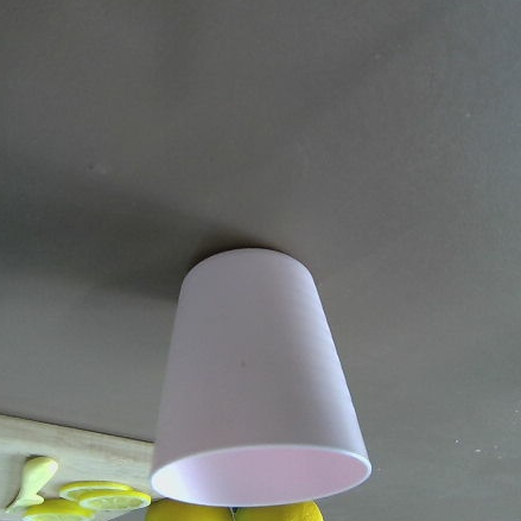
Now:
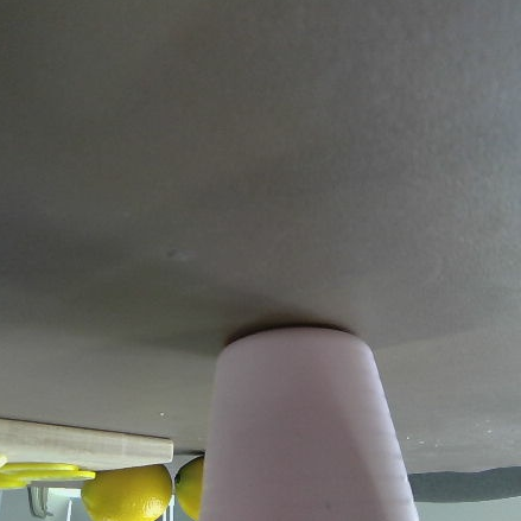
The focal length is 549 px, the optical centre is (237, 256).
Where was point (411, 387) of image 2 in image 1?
[399, 342]
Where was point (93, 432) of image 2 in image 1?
[135, 442]
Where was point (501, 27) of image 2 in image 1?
out of view
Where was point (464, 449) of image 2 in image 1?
out of view
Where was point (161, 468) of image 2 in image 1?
hidden
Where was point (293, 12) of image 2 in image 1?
out of view
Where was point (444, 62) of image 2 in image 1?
out of view
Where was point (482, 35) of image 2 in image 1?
out of view
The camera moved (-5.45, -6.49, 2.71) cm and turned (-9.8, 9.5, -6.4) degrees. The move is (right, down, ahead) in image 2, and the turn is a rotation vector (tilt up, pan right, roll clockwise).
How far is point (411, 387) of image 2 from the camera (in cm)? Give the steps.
In image 1: (399, 342)
Lens distortion: small
With the camera's turn undone = (399, 342) rotated by (9.8, -9.5, 6.4) degrees = (297, 258)
Parallax in y = 258 − 387 = -129 px
Pixels from centre = 258 − 256 = 2 px
Depth = (focal length × move down − pixels from centre × move ahead) ÷ parallax = (549 × (-6.49) − 2 × 2.71) ÷ (-129) = (-3563.01 − 5.42) ÷ (-129) = -3568.43 ÷ (-129) = 27.7 cm
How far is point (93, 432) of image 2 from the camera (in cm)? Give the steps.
In image 1: (135, 442)
Lens distortion: small
With the camera's turn undone = (135, 442) rotated by (9.8, -9.5, 6.4) degrees = (28, 331)
Parallax in y = 331 − 432 = -101 px
Pixels from centre = 331 − 256 = 75 px
Depth = (focal length × move down − pixels from centre × move ahead) ÷ parallax = (549 × (-6.49) − 75 × 2.71) ÷ (-101) = (-3563.01 − 203.25) ÷ (-101) = -3766.26 ÷ (-101) = 37.3 cm
